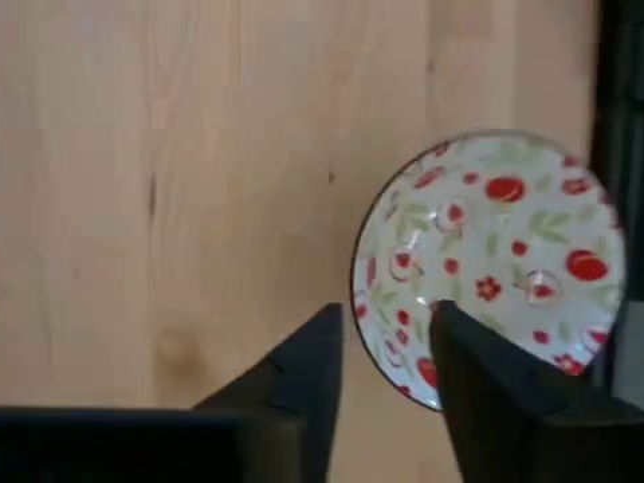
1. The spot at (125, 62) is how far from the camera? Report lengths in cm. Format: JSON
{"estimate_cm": 21}
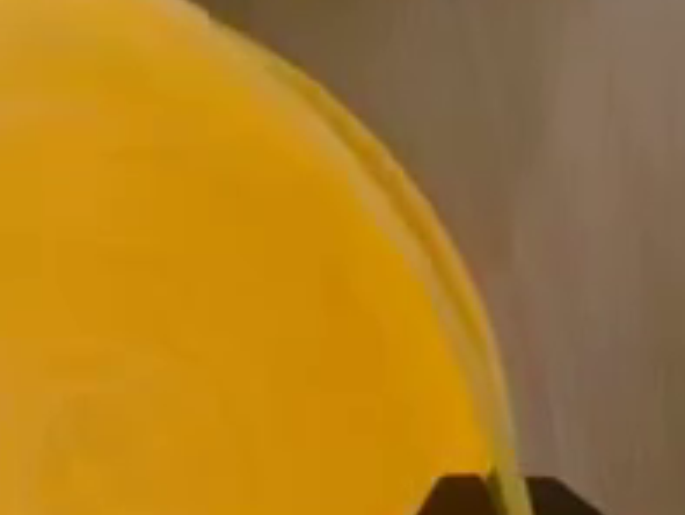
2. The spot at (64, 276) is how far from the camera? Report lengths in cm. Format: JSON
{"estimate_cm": 15}
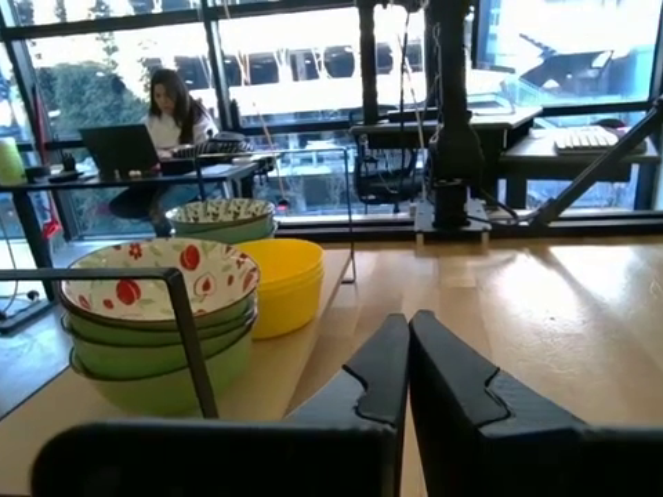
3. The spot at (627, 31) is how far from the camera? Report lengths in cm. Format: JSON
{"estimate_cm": 258}
